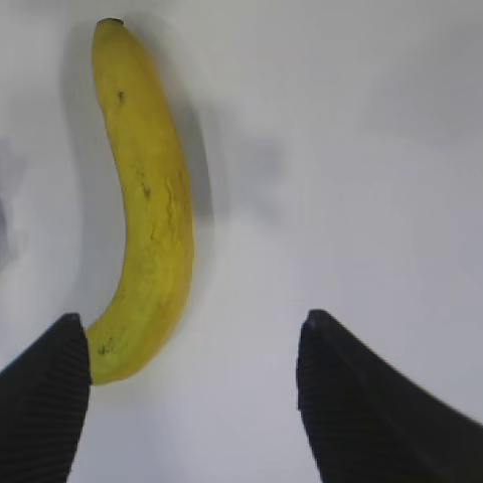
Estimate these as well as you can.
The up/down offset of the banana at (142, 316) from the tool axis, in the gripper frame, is 6.5cm down.
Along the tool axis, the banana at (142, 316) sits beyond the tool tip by 9.7cm.
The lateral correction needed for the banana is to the left.
